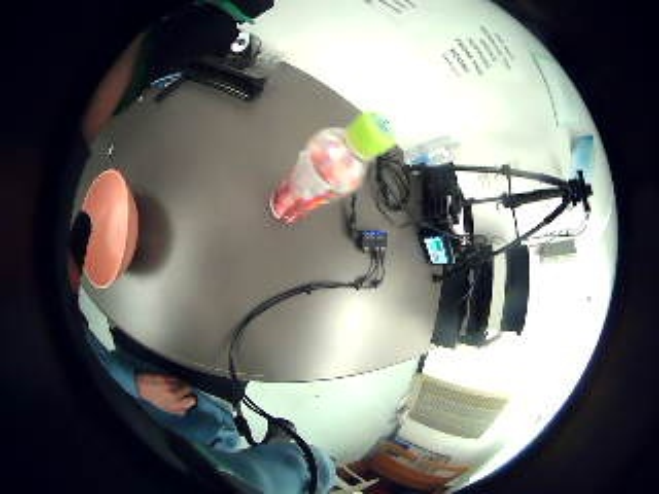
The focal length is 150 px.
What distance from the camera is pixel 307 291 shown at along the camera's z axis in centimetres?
25.0
